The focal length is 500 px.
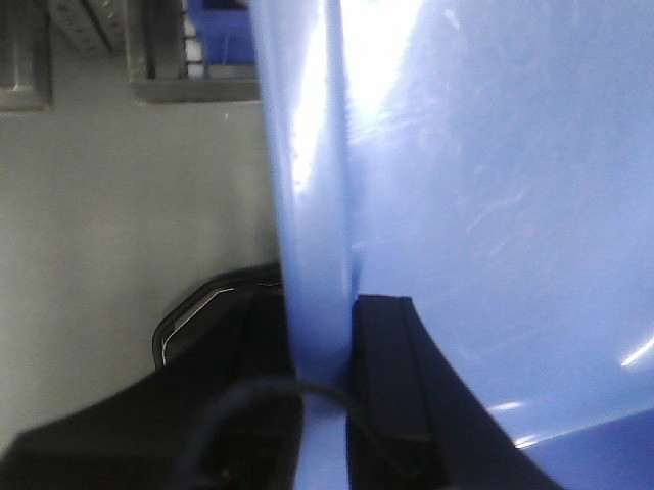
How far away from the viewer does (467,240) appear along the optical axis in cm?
17.5

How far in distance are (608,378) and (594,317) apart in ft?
0.13

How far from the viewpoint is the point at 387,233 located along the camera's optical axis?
166mm

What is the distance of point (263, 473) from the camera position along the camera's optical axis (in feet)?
0.24

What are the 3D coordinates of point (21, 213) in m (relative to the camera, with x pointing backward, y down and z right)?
(-0.968, -0.016, -0.558)

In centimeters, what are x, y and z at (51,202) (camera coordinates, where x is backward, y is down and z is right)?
(-97.5, -3.8, -50.6)

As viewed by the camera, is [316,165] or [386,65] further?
[386,65]

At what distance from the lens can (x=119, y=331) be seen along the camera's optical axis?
99.7 cm

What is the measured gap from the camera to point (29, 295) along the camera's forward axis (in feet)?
3.18

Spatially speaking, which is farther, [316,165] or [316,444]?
[316,444]

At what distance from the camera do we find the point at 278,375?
0.08m

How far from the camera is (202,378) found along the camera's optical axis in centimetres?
7.7

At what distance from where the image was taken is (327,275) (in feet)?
0.33

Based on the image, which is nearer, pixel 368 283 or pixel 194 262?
pixel 368 283

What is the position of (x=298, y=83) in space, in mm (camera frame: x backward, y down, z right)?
(-90, -25, -3)

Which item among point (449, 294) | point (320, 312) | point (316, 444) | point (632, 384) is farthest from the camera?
point (632, 384)

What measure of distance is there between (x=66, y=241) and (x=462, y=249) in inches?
38.06

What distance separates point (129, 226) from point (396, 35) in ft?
3.08

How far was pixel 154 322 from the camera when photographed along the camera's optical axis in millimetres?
1014

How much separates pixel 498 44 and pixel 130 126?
951 millimetres

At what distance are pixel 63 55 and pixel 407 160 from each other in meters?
1.04

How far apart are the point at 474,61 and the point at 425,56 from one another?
1.7cm

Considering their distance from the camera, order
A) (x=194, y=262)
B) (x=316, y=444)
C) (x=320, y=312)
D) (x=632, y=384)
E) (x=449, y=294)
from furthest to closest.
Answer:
(x=194, y=262) > (x=632, y=384) > (x=449, y=294) > (x=316, y=444) > (x=320, y=312)
